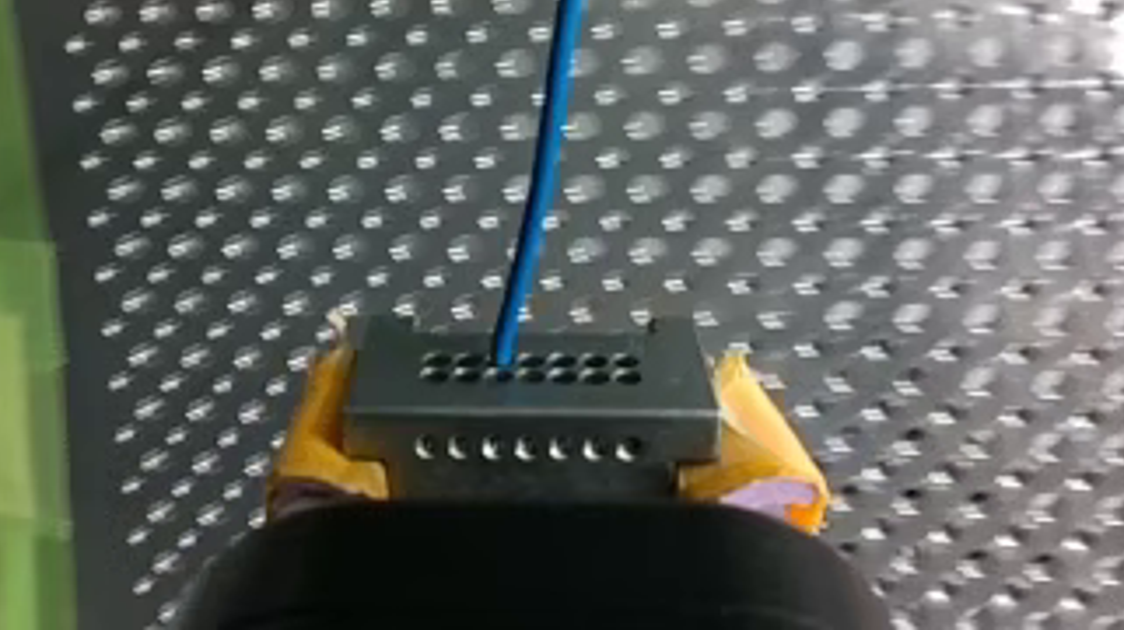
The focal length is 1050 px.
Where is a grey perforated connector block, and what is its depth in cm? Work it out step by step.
Location: (576, 425)
Endpoints: (348, 409), (716, 409)
Apparent size = 716 − 348 = 368 px
Real size ≈ 4.0 cm
Depth = focal length × real size / apparent size = 1050 × 4.0 / 368 = 11.4 cm
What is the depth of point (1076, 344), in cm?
31.7
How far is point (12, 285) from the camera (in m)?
0.381
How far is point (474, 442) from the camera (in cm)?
11.4
